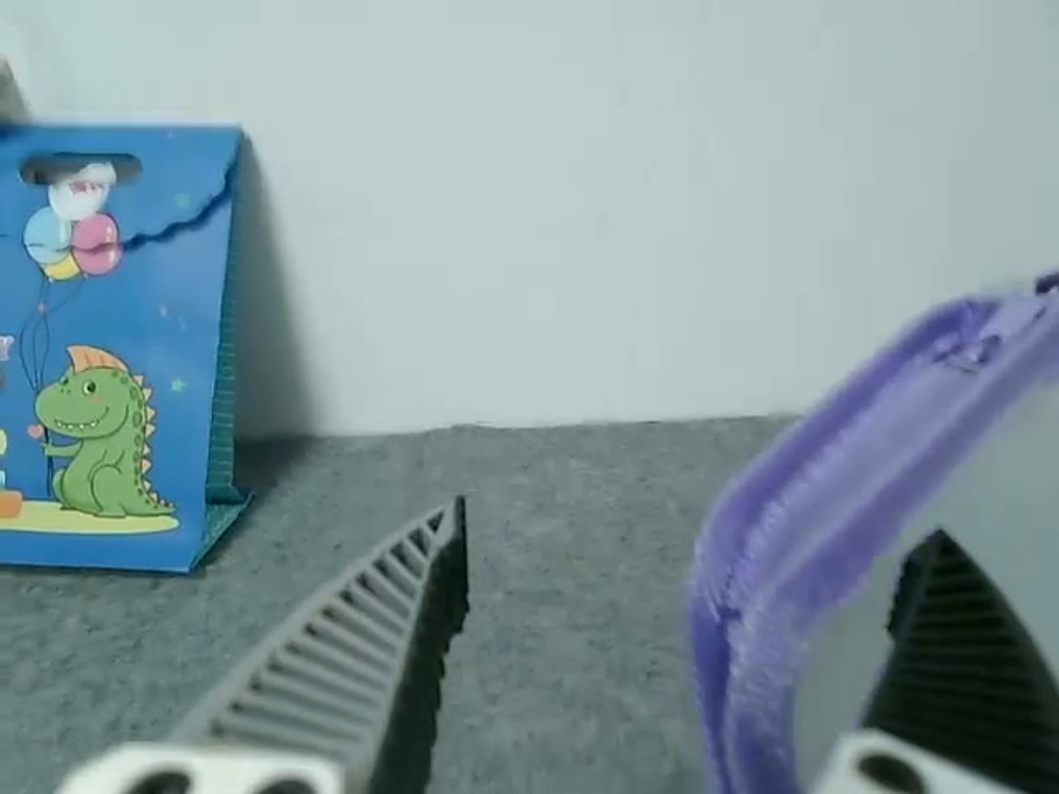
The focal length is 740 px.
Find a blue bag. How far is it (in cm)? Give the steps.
Pixel: (115, 348)
Edge pixels: (125, 128), (125, 568)
Span in pixels = 568 − 128 = 440 px
Real span ≈ 24.7 cm
Distance from the camera = focal length × real span ÷ span in pixels = 740 × 24.7 ÷ 440 = 41.5 cm
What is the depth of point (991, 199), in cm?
44.8
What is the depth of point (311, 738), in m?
0.079
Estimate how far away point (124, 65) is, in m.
0.422
